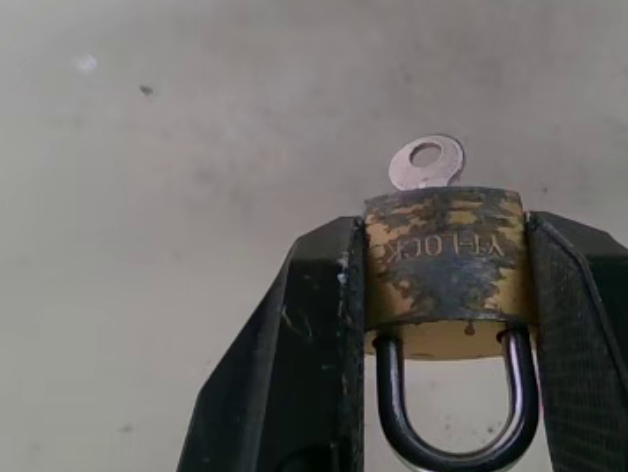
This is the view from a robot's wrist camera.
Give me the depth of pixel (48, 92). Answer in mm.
163mm
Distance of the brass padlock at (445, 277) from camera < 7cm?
no
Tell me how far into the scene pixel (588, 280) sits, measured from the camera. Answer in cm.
7.4cm
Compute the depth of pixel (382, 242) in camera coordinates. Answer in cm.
9.9cm
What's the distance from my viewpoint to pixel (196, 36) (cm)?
16.8cm
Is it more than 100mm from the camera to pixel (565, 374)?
no
